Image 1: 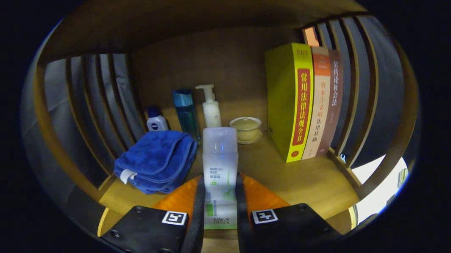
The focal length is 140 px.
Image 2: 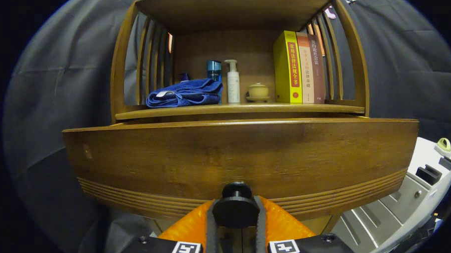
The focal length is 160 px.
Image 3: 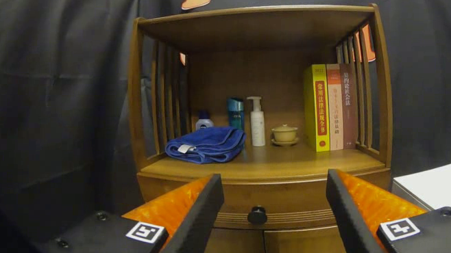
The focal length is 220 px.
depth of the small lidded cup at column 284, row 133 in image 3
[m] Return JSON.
{"estimate_m": 0.663}
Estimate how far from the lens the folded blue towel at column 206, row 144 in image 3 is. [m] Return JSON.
{"estimate_m": 0.560}
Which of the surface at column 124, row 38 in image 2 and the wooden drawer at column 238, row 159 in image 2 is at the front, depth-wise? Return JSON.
{"estimate": "wooden drawer at column 238, row 159 in image 2"}
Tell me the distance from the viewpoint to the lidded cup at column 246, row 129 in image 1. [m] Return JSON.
{"estimate_m": 0.363}
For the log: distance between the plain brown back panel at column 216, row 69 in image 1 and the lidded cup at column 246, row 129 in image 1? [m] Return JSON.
{"estimate_m": 0.201}
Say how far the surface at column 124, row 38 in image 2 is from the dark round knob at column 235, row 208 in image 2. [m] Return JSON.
{"estimate_m": 0.444}
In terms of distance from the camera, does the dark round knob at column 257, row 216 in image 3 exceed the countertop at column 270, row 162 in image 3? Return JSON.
{"estimate": false}
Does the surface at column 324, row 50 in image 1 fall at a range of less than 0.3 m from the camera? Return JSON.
{"estimate": true}
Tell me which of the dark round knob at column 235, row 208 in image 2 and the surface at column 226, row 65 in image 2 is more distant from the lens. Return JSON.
{"estimate": "surface at column 226, row 65 in image 2"}
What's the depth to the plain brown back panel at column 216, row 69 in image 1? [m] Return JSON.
{"estimate_m": 0.350}
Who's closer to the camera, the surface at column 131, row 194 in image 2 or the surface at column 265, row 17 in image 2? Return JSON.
{"estimate": "surface at column 131, row 194 in image 2"}
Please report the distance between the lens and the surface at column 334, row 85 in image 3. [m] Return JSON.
{"estimate_m": 0.540}
